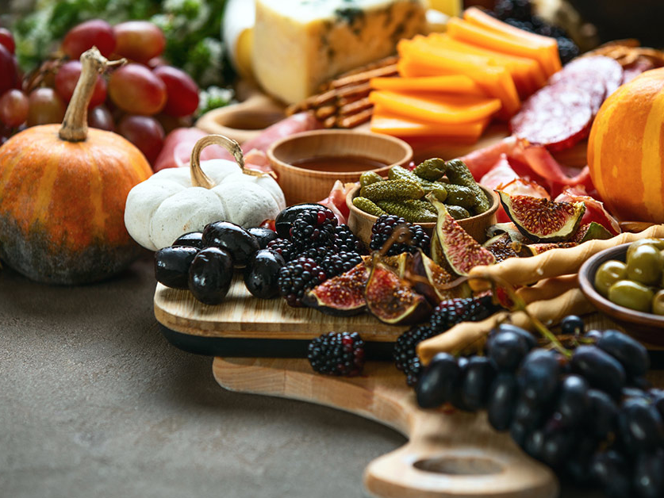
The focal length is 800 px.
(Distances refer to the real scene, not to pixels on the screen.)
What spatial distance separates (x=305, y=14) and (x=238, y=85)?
662mm

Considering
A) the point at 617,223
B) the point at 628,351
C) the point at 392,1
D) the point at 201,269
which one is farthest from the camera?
the point at 392,1

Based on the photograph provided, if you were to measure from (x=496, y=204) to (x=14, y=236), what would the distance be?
1.46 m

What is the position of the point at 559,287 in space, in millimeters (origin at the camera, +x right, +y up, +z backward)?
(572, -97, -1970)

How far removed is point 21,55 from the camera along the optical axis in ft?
13.5

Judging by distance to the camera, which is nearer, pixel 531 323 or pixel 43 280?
pixel 531 323

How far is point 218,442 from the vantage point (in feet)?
5.77

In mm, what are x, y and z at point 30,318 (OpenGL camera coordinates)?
(-872, -201, -2360)

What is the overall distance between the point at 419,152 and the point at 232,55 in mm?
1345

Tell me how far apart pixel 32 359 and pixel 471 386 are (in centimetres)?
120

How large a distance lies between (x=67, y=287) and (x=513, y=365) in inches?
61.8

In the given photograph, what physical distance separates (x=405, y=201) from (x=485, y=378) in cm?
75

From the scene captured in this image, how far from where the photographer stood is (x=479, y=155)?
2783 millimetres

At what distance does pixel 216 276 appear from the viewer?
1.95m

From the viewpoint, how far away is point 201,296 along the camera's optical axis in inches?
77.5

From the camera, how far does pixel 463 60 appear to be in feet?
10.3

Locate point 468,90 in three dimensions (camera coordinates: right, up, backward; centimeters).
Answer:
(54, 62, -310)

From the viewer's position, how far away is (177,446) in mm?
1746

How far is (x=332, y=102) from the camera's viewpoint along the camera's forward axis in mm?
3302

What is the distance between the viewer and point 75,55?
9.95 feet

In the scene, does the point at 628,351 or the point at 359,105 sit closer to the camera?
the point at 628,351

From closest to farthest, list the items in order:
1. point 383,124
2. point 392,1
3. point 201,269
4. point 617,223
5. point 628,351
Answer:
point 628,351 → point 201,269 → point 617,223 → point 383,124 → point 392,1
